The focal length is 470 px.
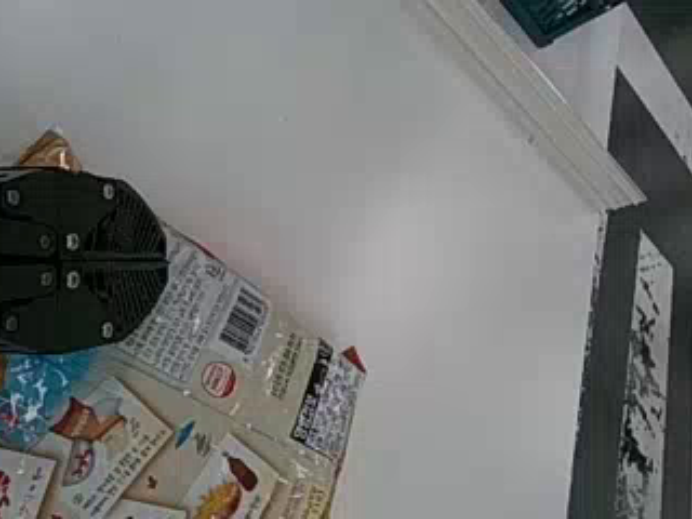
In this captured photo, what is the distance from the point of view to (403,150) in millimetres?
360

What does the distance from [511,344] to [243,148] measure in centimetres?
27.6

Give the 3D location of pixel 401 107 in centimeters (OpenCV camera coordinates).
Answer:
(4.2, -11.8, 36.6)

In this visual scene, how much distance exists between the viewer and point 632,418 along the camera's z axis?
2.153 meters

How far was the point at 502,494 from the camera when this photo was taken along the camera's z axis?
0.369 metres

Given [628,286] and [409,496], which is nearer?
[409,496]

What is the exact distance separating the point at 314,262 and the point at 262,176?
0.062 meters

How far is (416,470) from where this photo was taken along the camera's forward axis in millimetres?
319

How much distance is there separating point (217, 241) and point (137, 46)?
11.0cm

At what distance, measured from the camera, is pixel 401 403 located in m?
0.320

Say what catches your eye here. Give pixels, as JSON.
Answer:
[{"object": "snack bag", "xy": [280, 375]}]

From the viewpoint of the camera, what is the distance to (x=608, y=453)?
1.985 meters

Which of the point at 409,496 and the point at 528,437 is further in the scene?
the point at 528,437

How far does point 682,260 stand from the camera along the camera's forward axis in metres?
2.816

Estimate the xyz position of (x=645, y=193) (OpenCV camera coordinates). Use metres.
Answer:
(1.612, -0.359, 2.644)

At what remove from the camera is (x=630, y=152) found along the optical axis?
2.609 metres

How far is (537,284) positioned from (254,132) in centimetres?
30.1

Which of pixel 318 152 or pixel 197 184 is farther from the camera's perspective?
pixel 318 152
